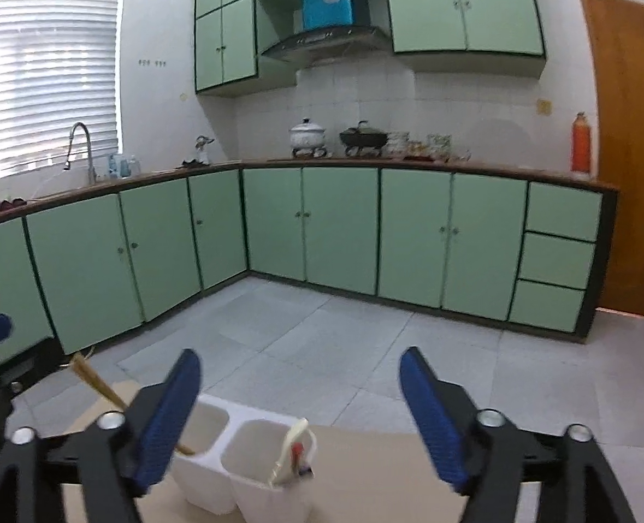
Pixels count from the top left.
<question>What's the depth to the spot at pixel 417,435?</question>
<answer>The z-distance from the camera to the spot at pixel 417,435 is 39.1 cm.</answer>
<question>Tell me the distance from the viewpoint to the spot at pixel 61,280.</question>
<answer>The spot at pixel 61,280 has a depth from the camera of 116.4 cm.</answer>
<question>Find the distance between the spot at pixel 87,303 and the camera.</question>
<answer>Seen from the camera, the spot at pixel 87,303 lies at a depth of 128.7 cm.</answer>
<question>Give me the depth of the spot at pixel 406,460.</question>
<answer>The spot at pixel 406,460 has a depth from the camera of 35.4 cm.</answer>
